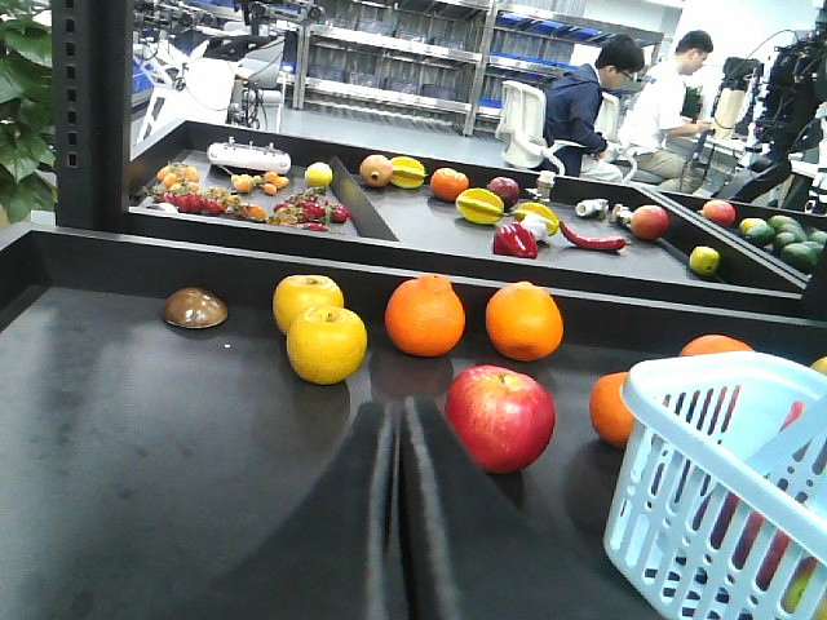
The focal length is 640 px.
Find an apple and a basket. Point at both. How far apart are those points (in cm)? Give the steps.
Apple: pixel (500, 416), depth ≈ 54.1 cm
Basket: pixel (707, 554), depth ≈ 41.9 cm
Difference in the image plane ≈ 13.1 cm
Depth difference = 54.1 - 41.9 = 12.2 cm
Distance = sqrt(difference in the image plane^2 + depth difference^2) = sqrt(13.1^2 + 12.2^2) = 17.9 cm
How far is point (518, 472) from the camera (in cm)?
58.8
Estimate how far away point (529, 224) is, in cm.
126.6
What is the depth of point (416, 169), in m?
1.525
